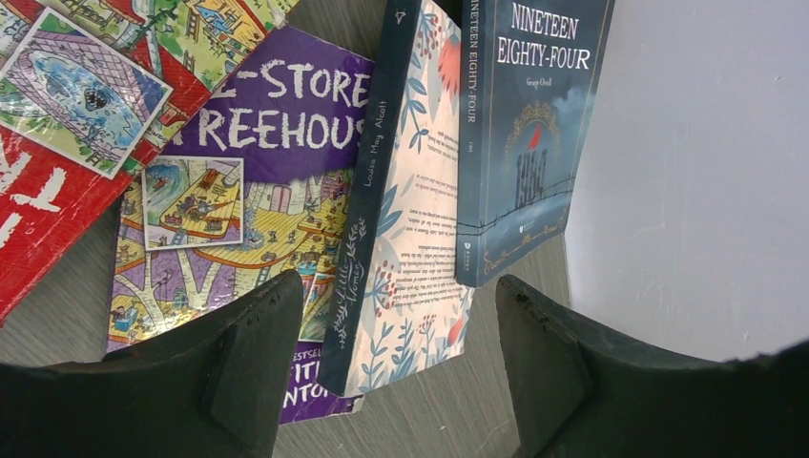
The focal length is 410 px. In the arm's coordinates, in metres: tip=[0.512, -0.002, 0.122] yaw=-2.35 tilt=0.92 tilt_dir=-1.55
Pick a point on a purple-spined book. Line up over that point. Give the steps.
Purple-spined book: at (281, 116)
Going straight down, the gripper lands at: (294, 238)
Error right in the image: about -0.002 m
Error up in the image: about 0.058 m
Image right, in the arm's axes = (cos(yaw), sin(yaw)) = (cos(-2.35), sin(-2.35)) = (-0.703, -0.711)
Image up, in the arm's axes = (-sin(yaw), cos(yaw)) = (0.711, -0.703)
Move = error right * image right + error up * image up = -0.002 * (-0.703, -0.711) + 0.058 * (0.711, -0.703) = (0.043, -0.039) m
New position = tip + move = (0.512, -0.002) + (0.043, -0.039) = (0.555, -0.041) m
Length of the move = sqrt(0.043^2 + (-0.039)^2) = 0.058 m
Lined up before moving (within 0.02 m)? 0.058 >= 0.02, so no
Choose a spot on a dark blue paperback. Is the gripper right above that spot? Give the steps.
Dark blue paperback: at (534, 40)
Going straight down, the gripper lands at: (294, 238)
Error right in the image: about 0.158 m
Error up in the image: about 0.107 m
Image right, in the arm's axes = (cos(yaw), sin(yaw)) = (cos(-2.35), sin(-2.35)) = (-0.703, -0.711)
Image up, in the arm's axes = (-sin(yaw), cos(yaw)) = (0.711, -0.703)
Move = error right * image right + error up * image up = 0.158 * (-0.703, -0.711) + 0.107 * (0.711, -0.703) = (-0.035, -0.188) m
New position = tip + move = (0.512, -0.002) + (-0.035, -0.188) = (0.477, -0.190) m
Length of the move = sqrt((-0.035)^2 + (-0.188)^2) = 0.191 m
Lined up (within 0.02 m)? 0.191 >= 0.02, so no
